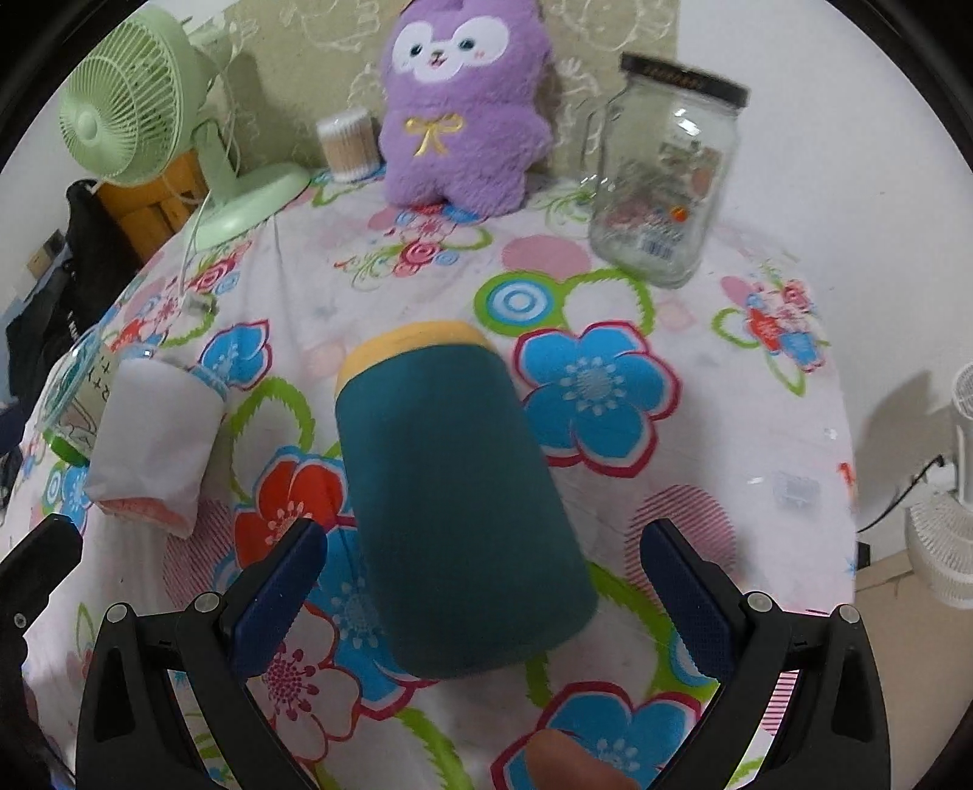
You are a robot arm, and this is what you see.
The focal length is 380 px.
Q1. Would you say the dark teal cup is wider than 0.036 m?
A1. Yes.

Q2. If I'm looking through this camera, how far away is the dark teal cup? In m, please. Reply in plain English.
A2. The dark teal cup lies at roughly 0.088 m from the camera.

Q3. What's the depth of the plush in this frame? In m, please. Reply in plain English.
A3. The plush sits 0.202 m from the camera.

